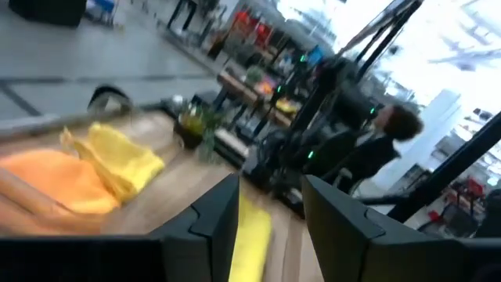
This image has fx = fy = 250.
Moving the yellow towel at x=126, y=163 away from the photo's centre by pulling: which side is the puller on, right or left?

Left

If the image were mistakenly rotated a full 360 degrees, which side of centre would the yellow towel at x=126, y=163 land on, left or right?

Left

